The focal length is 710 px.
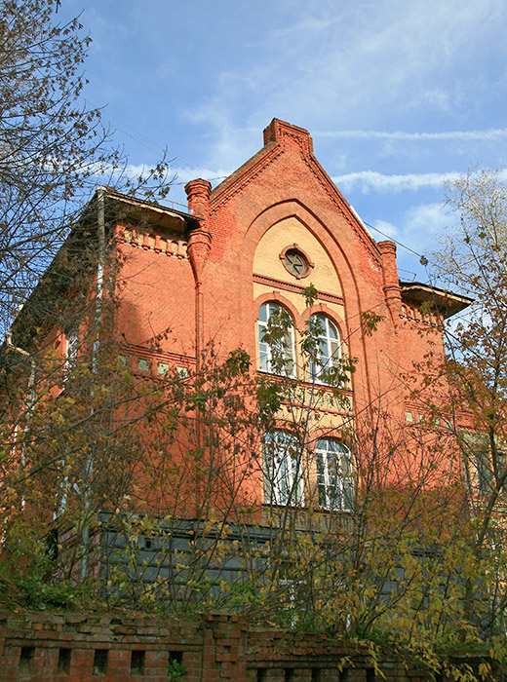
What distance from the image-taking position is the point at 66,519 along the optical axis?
30.3ft

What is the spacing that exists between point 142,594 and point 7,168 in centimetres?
594

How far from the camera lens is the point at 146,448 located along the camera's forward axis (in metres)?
11.3

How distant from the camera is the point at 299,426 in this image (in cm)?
1023

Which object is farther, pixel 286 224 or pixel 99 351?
pixel 286 224

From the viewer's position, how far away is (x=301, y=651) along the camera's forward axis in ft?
25.6

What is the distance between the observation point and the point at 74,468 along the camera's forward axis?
995cm

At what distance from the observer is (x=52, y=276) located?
39.5 feet

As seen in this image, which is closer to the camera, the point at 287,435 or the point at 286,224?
the point at 287,435

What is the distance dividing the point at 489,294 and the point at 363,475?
4070mm

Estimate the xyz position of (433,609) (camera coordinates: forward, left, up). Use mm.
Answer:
(9062, -2300, -3434)

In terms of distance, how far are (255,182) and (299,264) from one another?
264 centimetres

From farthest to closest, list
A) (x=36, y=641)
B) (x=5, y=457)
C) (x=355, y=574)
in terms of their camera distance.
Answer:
(x=355, y=574) → (x=5, y=457) → (x=36, y=641)

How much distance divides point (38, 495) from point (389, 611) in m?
4.78

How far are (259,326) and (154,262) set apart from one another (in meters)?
3.18

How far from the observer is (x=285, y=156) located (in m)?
21.4

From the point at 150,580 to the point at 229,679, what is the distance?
4.16m

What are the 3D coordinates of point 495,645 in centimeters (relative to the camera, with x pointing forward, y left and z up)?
(894, -305, -384)

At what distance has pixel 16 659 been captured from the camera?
5973 millimetres

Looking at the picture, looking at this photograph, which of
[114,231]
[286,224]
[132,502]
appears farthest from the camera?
[286,224]

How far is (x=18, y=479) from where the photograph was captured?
8.33 m

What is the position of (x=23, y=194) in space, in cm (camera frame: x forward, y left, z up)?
(978, 317, 202)

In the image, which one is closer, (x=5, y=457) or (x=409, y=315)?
(x=5, y=457)
